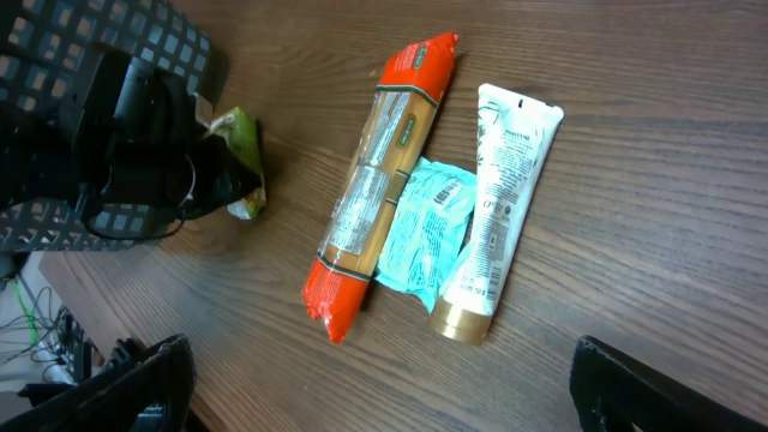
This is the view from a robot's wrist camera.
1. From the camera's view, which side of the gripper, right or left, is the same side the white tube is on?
Right.
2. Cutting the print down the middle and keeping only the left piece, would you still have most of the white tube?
No.
